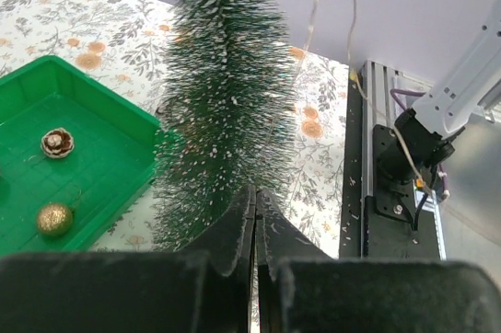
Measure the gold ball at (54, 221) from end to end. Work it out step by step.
Actual size ~ 3.7 cm
Edge pixels: (54, 203), (54, 236)
Size in the image = 236 - 203 = 33 px
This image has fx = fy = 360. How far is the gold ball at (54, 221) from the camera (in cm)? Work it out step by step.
Depth = focal length * actual size / size in the image = 360 * 3.7 / 33 = 40.4 cm
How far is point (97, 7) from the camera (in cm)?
70.6
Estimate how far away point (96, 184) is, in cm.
47.4
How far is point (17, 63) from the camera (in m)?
0.57
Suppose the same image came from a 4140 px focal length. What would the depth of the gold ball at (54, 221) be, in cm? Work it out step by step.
Depth = focal length * actual size / size in the image = 4140 * 3.7 / 33 = 464.2 cm
